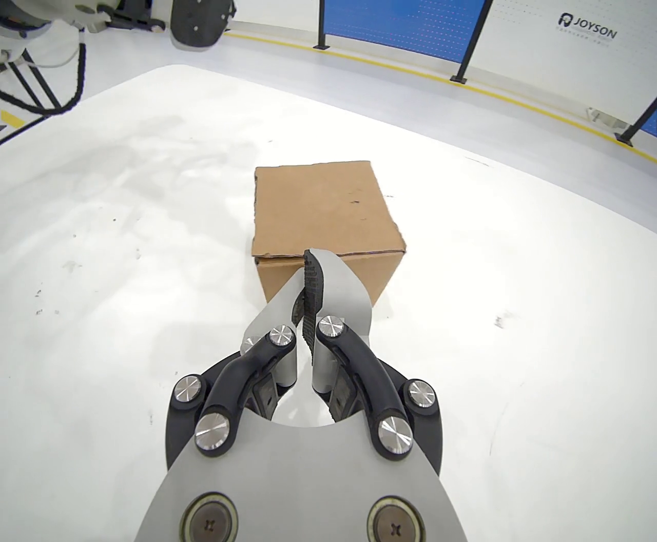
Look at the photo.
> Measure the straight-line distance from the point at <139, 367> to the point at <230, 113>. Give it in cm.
I get 36.8 cm.
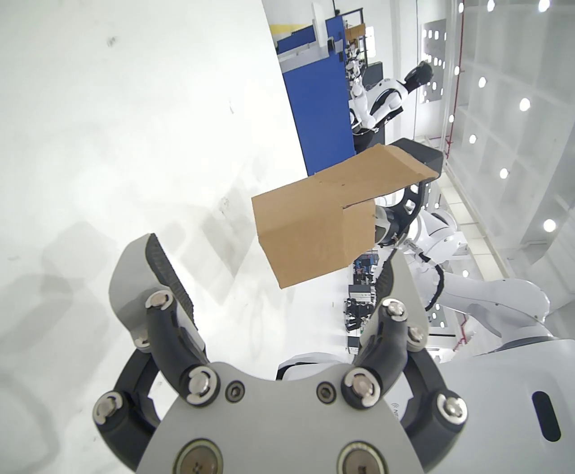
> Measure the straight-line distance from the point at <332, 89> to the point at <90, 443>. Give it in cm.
I get 115.1 cm.
